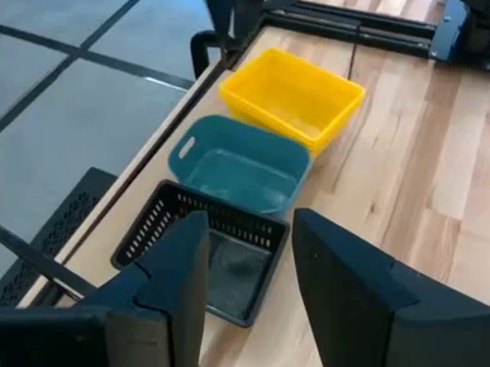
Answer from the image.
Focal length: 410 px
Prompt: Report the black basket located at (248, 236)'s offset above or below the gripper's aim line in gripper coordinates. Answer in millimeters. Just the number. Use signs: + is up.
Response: -188

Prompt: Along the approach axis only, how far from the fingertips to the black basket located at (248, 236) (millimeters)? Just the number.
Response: 312

